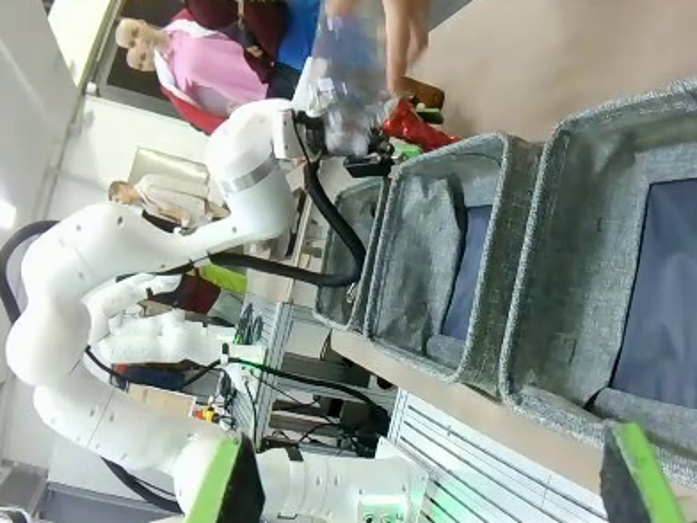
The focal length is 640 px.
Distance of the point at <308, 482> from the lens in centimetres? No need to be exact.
101 centimeters.
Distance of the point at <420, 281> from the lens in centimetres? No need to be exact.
79 centimeters.
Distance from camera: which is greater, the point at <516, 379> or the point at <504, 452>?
The point at <504, 452>.
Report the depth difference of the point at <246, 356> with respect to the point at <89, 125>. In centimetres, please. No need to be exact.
-305 centimeters.
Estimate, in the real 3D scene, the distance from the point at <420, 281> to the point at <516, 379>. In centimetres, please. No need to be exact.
34 centimeters.
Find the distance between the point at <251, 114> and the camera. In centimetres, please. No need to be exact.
88 centimeters.
